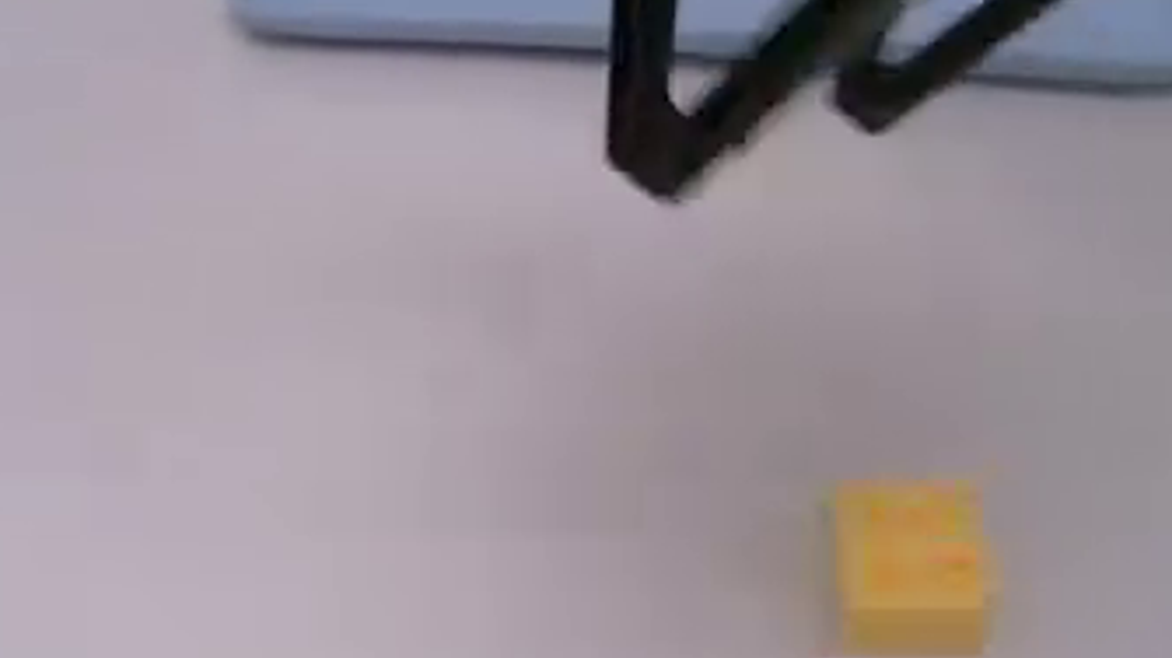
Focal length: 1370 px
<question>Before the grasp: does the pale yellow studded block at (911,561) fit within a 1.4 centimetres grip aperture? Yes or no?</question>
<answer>no</answer>
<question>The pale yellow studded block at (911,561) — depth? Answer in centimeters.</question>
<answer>31 centimetres</answer>
